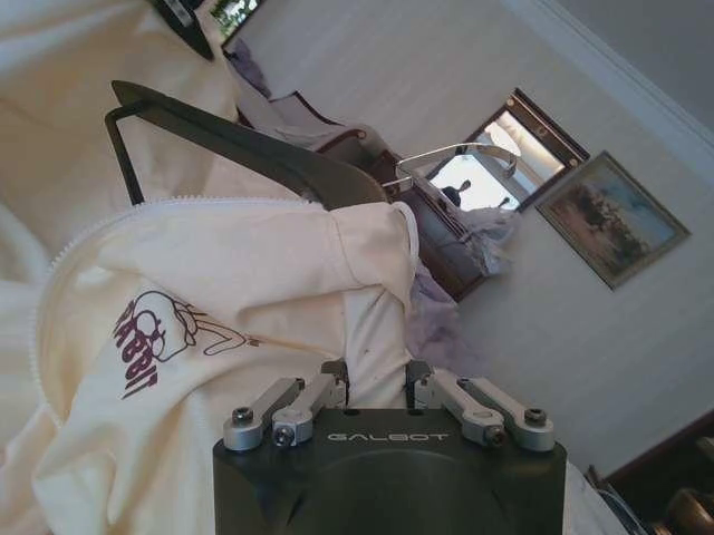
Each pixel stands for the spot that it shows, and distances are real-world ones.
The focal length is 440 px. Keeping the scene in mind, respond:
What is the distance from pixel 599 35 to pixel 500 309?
206.4 centimetres

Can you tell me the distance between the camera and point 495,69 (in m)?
3.350

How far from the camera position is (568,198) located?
315.2cm

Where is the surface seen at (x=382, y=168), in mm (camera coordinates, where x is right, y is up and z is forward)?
(216, 719, 3097)

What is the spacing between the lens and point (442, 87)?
348.4 centimetres

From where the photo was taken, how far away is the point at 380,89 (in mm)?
3652

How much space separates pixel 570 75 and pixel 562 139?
1.626 ft

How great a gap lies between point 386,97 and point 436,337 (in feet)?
9.875

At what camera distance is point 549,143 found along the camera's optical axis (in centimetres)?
317.3

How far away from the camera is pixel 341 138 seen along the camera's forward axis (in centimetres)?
296.2

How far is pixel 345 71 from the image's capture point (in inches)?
148.09

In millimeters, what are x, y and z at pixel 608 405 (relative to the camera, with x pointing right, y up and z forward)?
(1795, -943, 3028)

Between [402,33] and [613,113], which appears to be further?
[402,33]

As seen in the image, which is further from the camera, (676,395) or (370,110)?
(370,110)

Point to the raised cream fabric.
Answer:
(224, 290)

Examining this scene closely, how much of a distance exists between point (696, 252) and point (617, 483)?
1626 mm

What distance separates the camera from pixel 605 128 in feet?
10.153
